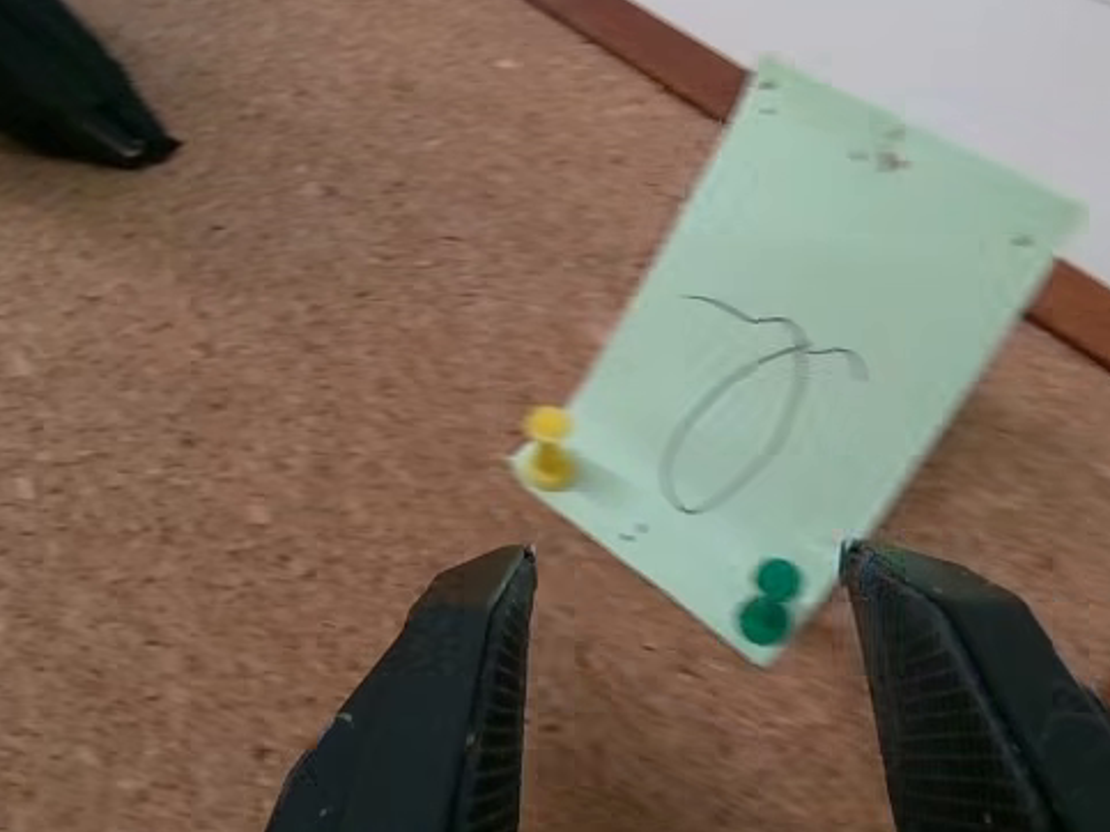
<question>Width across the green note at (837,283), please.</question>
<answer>7.3 cm</answer>
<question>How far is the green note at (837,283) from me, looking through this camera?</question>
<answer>13.2 cm</answer>
